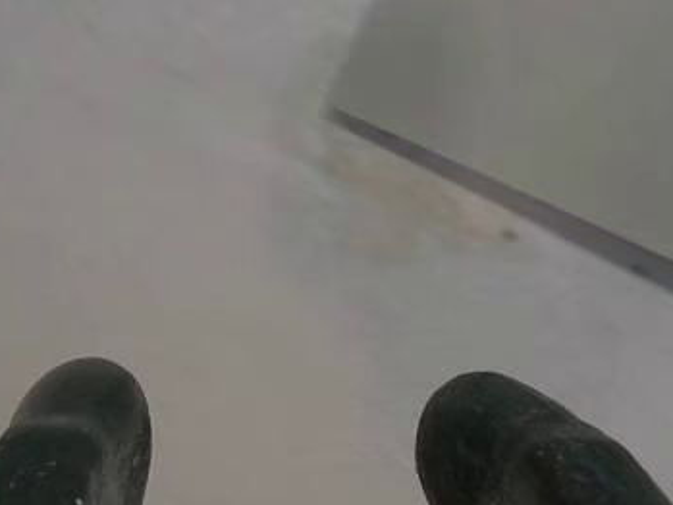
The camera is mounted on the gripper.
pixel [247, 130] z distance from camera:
0.351 m
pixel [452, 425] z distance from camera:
0.096 m
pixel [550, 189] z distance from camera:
0.337 m
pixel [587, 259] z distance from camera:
0.342 m
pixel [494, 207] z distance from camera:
0.343 m
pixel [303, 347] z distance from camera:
0.375 m
